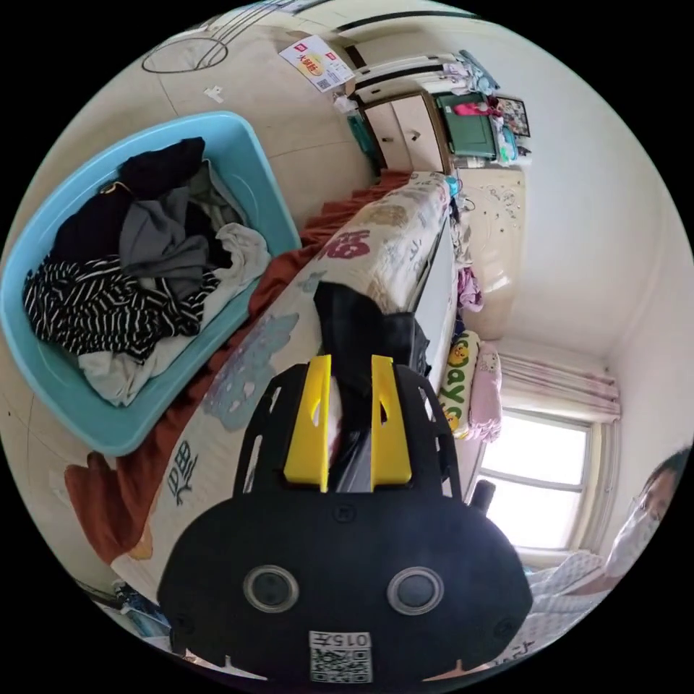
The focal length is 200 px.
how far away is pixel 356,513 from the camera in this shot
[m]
About 0.046 metres
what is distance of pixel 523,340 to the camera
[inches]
About 90.3 inches
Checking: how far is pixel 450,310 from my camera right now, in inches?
About 57.8 inches
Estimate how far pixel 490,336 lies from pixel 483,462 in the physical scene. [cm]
About 169.4 centimetres
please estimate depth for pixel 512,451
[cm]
About 185.9 centimetres
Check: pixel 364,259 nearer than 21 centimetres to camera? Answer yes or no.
No
